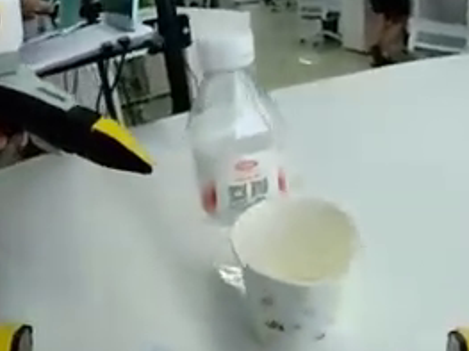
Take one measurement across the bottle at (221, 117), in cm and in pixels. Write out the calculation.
Physical size ~ 5.1 cm
Endpoints: (187, 122), (274, 111)
Apparent size = sqrt((274 - 187)**2 + (122 - 111)**2) = 88 px
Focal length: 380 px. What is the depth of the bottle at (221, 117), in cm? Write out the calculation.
Distance from the camera = focal length * physical size / apparent size = 380 * 5.1 / 88 = 22.0 cm
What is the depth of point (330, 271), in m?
0.173
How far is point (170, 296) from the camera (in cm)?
26.3
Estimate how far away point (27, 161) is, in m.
0.504
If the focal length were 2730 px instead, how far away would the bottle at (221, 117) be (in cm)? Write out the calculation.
Distance from the camera = focal length * physical size / apparent size = 2730 * 5.1 / 88 = 158.2 cm
